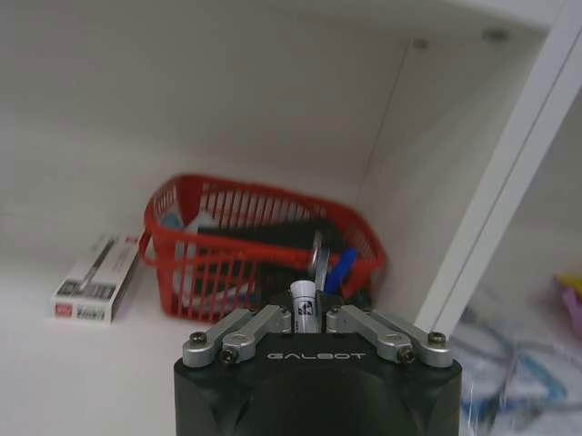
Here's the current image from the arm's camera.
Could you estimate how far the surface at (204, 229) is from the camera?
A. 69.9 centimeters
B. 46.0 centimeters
B

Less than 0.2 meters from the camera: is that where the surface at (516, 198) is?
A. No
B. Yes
A

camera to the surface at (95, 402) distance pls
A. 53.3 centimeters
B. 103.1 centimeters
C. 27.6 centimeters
C

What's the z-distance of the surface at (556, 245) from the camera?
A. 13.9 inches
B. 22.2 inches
B

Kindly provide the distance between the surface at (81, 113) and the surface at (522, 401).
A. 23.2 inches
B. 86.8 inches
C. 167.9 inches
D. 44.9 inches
A

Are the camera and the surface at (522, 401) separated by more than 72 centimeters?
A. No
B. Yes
A

